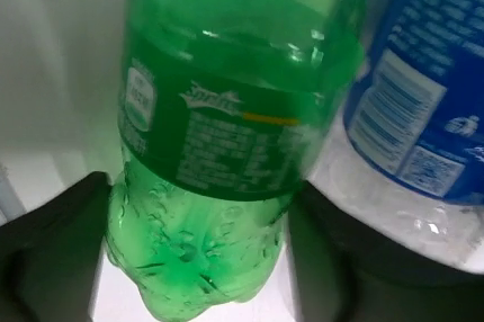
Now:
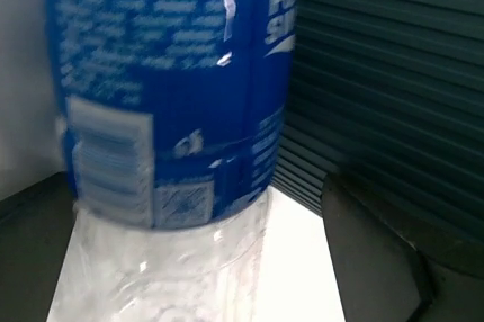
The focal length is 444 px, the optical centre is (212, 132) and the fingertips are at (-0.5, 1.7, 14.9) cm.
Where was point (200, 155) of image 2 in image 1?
[467, 137]
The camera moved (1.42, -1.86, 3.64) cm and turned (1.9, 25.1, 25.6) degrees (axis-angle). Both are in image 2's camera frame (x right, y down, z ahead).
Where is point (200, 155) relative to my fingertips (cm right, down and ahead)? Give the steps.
In image 1: (467, 137)
Lens distortion: small
Corrected for the turn = (467, 137) rotated by (-1.9, -25.1, -25.6) degrees = (238, 93)
Disparity in y = 93 - 155 = -62 px
Pixels from centre = 93 - 132 = -39 px
Depth = (focal length * move down - pixels from centre * move ahead) / disparity = (444 * (-1.86) - (-39) * 3.64) / (-62) = (-825.84 - (-141.96)) / (-62) = -683.88 / (-62) = 11.0 cm
Right of the camera = (x - centre x) * depth / focal length = (200 - 212) * 11.0 / 444 = -0.3 cm
Down from the camera = (y - centre y) * depth / focal length = (155 - 132) * 11.0 / 444 = 0.6 cm
Offset = (right, down, depth) - fingertips = (-0.3, 0.6, 11.0) - (-0.5, 1.7, 14.9) = (0.2, -1.1, -3.9) cm
Between the fingers? no
